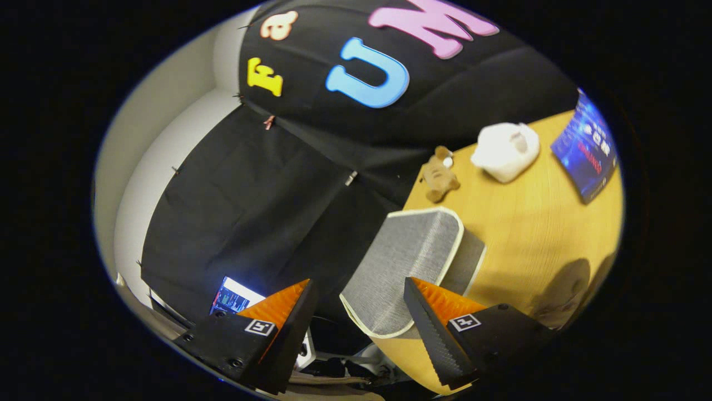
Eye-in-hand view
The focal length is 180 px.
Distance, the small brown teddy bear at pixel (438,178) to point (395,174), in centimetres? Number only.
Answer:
52
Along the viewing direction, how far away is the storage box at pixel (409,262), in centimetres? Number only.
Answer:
28
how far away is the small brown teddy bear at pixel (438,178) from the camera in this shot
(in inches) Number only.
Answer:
23
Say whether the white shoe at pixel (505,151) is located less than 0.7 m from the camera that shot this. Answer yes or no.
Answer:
Yes
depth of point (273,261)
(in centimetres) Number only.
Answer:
92
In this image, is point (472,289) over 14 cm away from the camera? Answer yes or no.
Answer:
Yes
